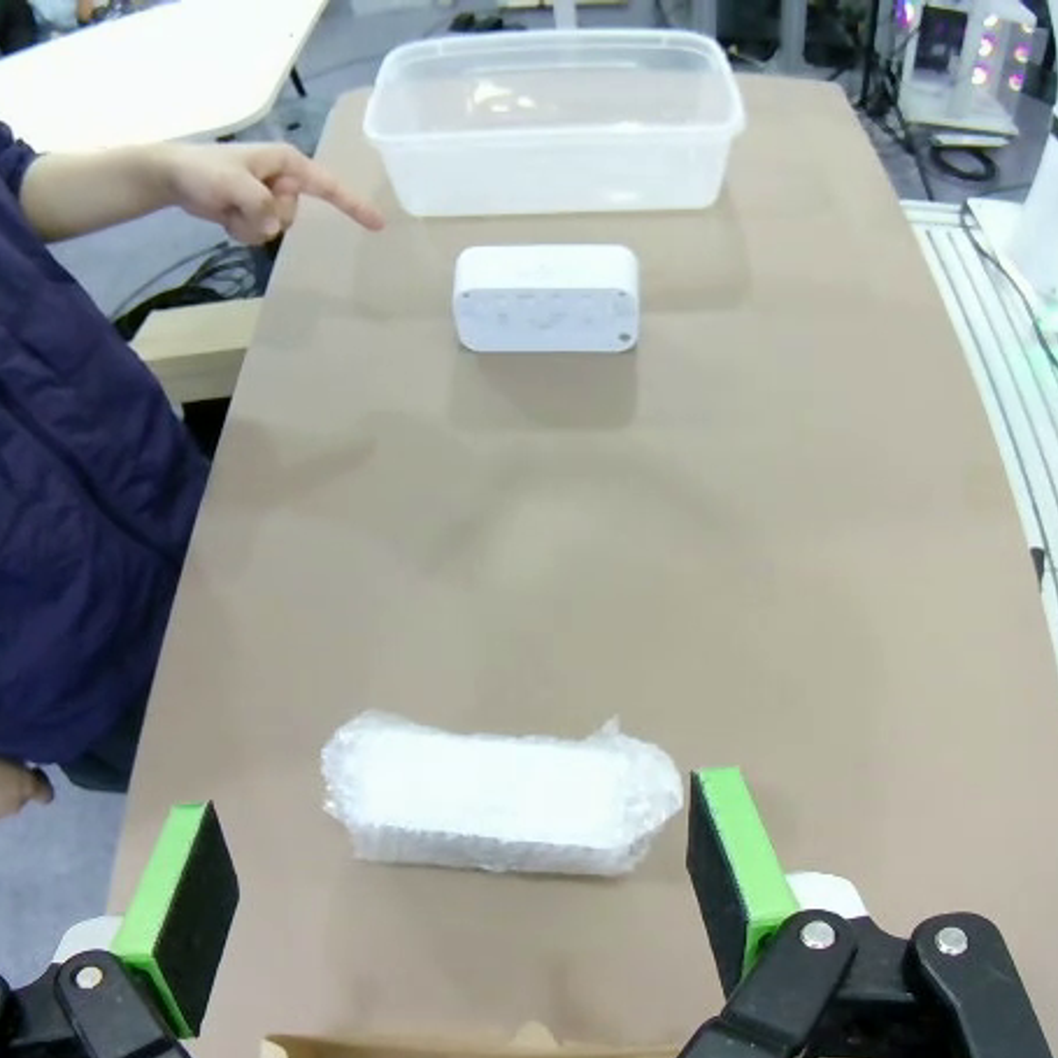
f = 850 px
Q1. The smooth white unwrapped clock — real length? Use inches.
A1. Maybe 5.3 inches.

